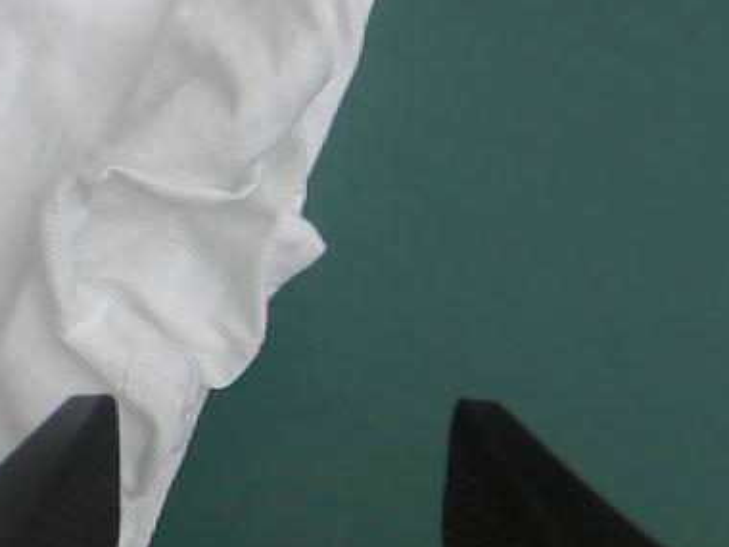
Tell me which way, left or right, the TCP should go for the T-shirt located at [183, 242]. Return JSON. -> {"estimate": "left"}
How far ahead, along the approach direction, is the T-shirt located at [183, 242] from the gripper fingers? Give it in inches. Return JSON. -> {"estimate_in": 6.8}
